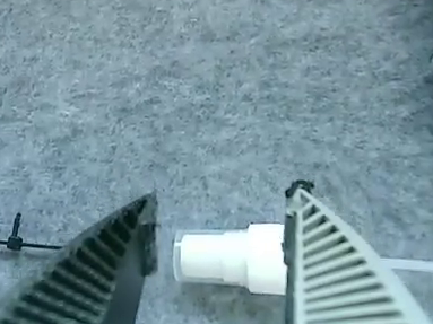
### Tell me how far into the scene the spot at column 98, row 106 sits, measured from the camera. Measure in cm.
20.7 centimetres

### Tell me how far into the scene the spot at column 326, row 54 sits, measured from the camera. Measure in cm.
20.6 centimetres

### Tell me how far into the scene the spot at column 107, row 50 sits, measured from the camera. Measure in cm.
21.6 centimetres

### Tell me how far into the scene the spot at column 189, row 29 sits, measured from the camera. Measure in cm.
21.5 centimetres

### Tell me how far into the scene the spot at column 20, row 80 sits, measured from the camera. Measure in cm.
21.4 centimetres

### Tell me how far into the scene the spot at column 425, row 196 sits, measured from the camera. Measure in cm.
18.4 centimetres

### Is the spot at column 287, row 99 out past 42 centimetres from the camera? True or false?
false

